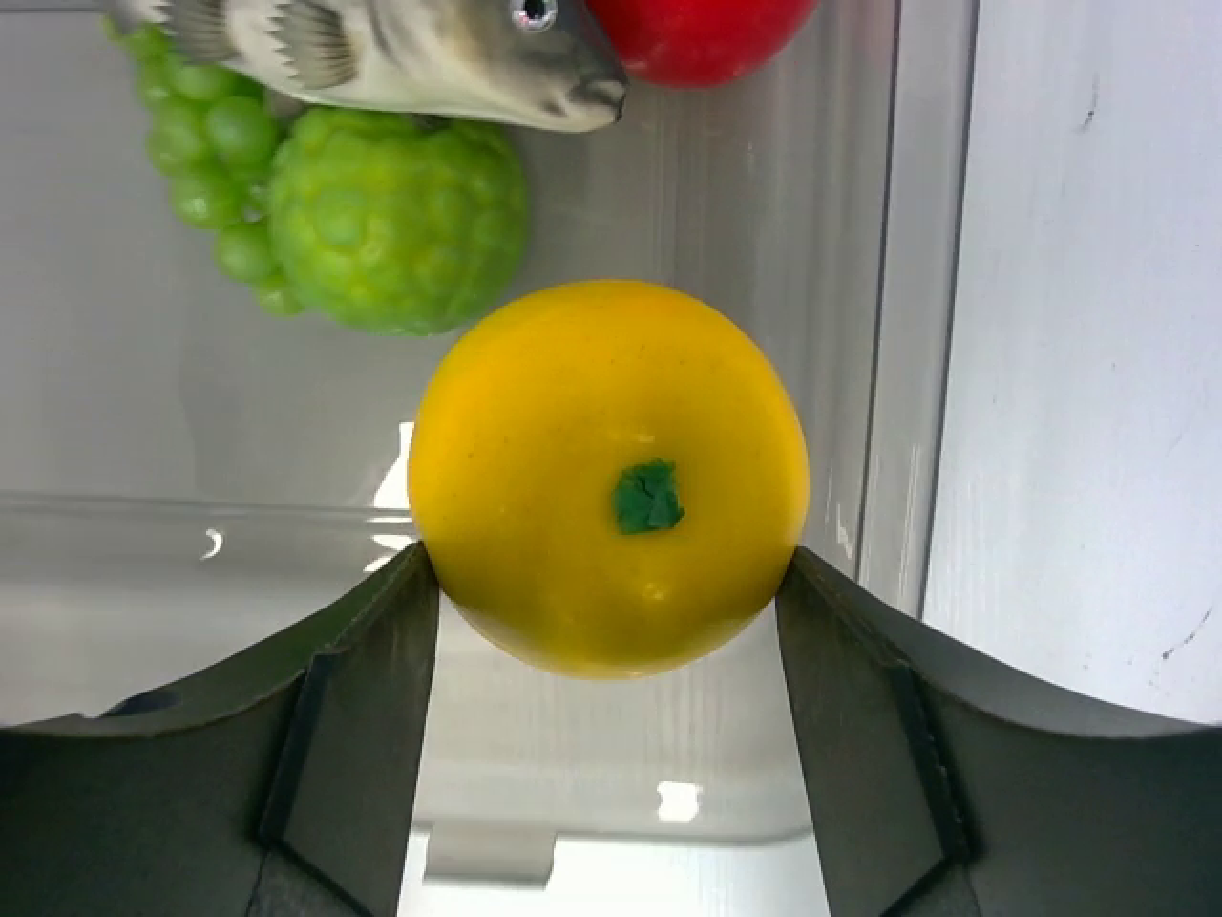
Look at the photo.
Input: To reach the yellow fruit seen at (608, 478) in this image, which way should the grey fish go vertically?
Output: down
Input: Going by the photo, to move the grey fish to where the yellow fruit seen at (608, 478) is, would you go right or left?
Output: right
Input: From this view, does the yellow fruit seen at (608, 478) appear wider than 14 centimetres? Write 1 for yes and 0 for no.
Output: 0
